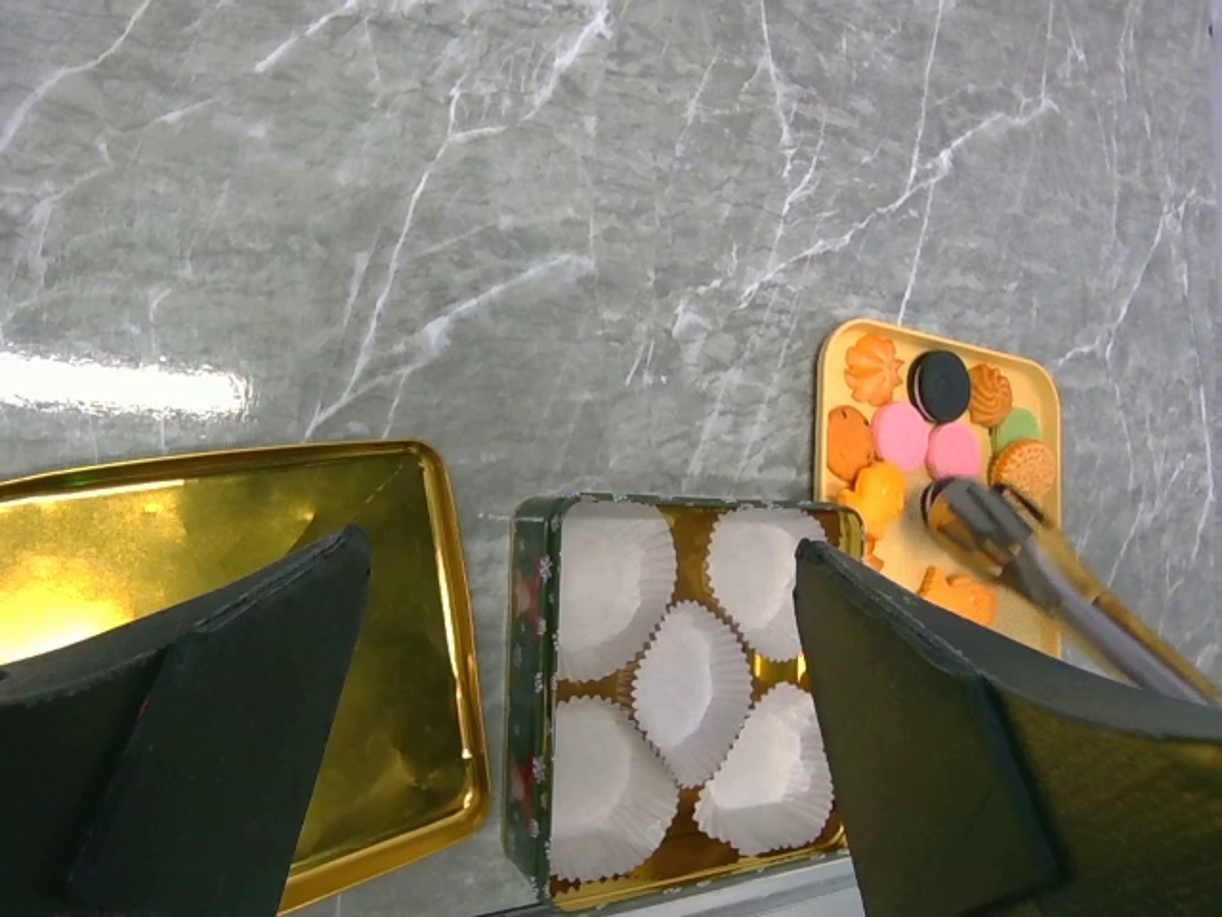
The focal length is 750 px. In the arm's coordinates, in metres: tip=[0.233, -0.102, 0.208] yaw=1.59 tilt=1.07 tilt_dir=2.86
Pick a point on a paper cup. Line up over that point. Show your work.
Paper cup: at (613, 791)
Spot straight below the gripper: (381, 547)
Offset right in the picture ≈ 0.108 m
Offset up in the picture ≈ -0.113 m
Picture right, in the arm's axes = (cos(yaw), sin(yaw)) = (cos(1.59), sin(1.59)) = (-0.019, 1.000)
Picture up, in the arm's axes = (-sin(yaw), cos(yaw)) = (-1.000, -0.019)
Move = offset right × picture right + offset up × picture up = 0.108 × (-0.019, 1.000) + (-0.113) × (-1.000, -0.019) = (0.111, 0.110) m
Target = tip + move = (0.233, -0.102) + (0.111, 0.110) = (0.344, 0.008) m
Length of the move = √(0.111² + 0.110²) = 0.156 m
Lined up before moving (within 0.02 m)? 0.156 ≥ 0.02, so no
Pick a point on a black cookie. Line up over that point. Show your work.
Black cookie: at (940, 386)
Spot straight below the gripper: (381, 547)
Offset right in the picture ≈ 0.335 m
Offset up in the picture ≈ 0.104 m
Picture right, in the arm's axes = (cos(yaw), sin(yaw)) = (cos(1.59), sin(1.59)) = (-0.019, 1.000)
Picture up, in the arm's axes = (-sin(yaw), cos(yaw)) = (-1.000, -0.019)
Move = offset right × picture right + offset up × picture up = 0.335 × (-0.019, 1.000) + 0.104 × (-1.000, -0.019) = (-0.110, 0.333) m
Target = tip + move = (0.233, -0.102) + (-0.110, 0.333) = (0.123, 0.231) m
Length of the move = √((-0.110)² + 0.333²) = 0.351 m
Lined up before moving (within 0.02 m)? 0.351 ≥ 0.02, so no
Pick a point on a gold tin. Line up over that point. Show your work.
Gold tin: at (107, 545)
Spot straight below the gripper: (381, 547)
Offset right in the picture ≈ -0.101 m
Offset up in the picture ≈ 0.000 m
Picture right, in the arm's axes = (cos(yaw), sin(yaw)) = (cos(1.59), sin(1.59)) = (-0.019, 1.000)
Picture up, in the arm's axes = (-sin(yaw), cos(yaw)) = (-1.000, -0.019)
Move = offset right × picture right + offset up × picture up = -0.101 × (-0.019, 1.000) + 0.000 × (-1.000, -0.019) = (0.002, -0.101) m
Target = tip + move = (0.233, -0.102) + (0.002, -0.101) = (0.235, -0.203) m
Length of the move = √(0.002² + (-0.101)²) = 0.101 m
Lined up before moving (within 0.02 m)? 0.101 ≥ 0.02, so no
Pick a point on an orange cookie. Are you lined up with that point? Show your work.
Orange cookie: at (850, 444)
Spot straight below the gripper: (381, 547)
Offset right in the picture ≈ 0.263 m
Offset up in the picture ≈ 0.063 m
Picture right, in the arm's axes = (cos(yaw), sin(yaw)) = (cos(1.59), sin(1.59)) = (-0.019, 1.000)
Picture up, in the arm's axes = (-sin(yaw), cos(yaw)) = (-1.000, -0.019)
Move = offset right × picture right + offset up × picture up = 0.263 × (-0.019, 1.000) + 0.063 × (-1.000, -0.019) = (-0.068, 0.262) m
Target = tip + move = (0.233, -0.102) + (-0.068, 0.262) = (0.165, 0.160) m
Length of the move = √((-0.068)² + 0.262²) = 0.271 m
Lined up (within 0.02 m)? 0.271 ≥ 0.02, so no
